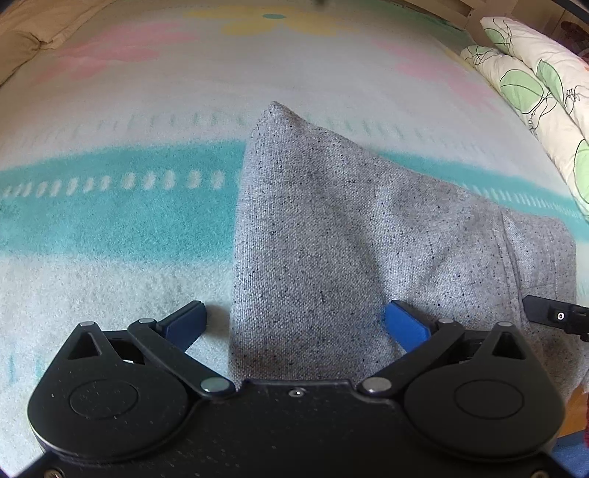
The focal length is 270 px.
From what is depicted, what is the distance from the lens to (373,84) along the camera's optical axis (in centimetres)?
33.2

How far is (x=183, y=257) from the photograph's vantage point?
0.155 m

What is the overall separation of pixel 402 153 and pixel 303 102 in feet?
0.394

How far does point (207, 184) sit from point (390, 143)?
191 mm

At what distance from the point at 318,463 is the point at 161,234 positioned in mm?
158

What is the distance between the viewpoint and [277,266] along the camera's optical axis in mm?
131

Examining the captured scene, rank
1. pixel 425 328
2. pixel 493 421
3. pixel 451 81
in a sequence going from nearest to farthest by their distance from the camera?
pixel 493 421
pixel 425 328
pixel 451 81

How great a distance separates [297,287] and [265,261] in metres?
0.020

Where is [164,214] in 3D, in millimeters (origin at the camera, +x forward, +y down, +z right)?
(166, -20, -88)

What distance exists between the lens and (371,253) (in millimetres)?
147

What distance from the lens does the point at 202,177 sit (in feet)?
0.616

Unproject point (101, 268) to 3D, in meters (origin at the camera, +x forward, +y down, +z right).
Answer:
(0.139, 0.015, -0.123)

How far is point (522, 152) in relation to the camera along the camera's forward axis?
0.344 metres

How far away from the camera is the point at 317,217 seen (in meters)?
0.146

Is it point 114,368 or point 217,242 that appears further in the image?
point 217,242

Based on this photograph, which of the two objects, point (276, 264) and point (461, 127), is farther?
point (461, 127)

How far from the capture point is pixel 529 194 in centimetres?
28.3

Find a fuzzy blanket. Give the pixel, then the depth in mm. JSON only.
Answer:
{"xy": [110, 227], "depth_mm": 154}
